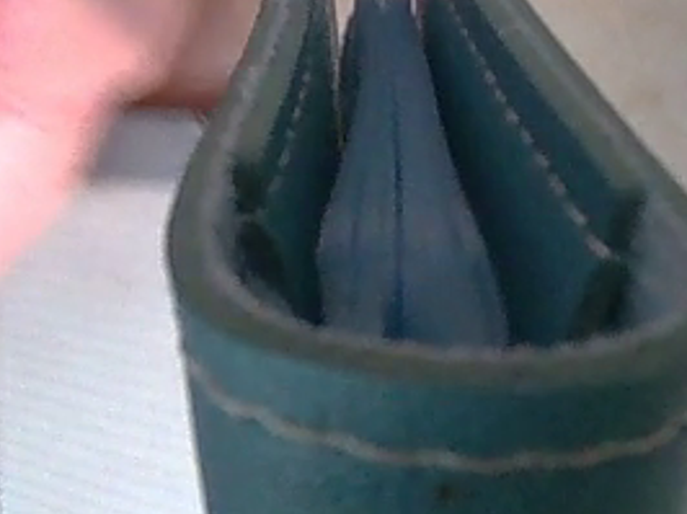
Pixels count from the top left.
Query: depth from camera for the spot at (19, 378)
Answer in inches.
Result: 11.8
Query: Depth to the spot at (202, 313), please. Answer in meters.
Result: 0.045
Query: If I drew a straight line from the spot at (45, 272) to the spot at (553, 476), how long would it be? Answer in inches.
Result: 10.4
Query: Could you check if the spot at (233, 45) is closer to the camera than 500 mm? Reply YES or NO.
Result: YES.
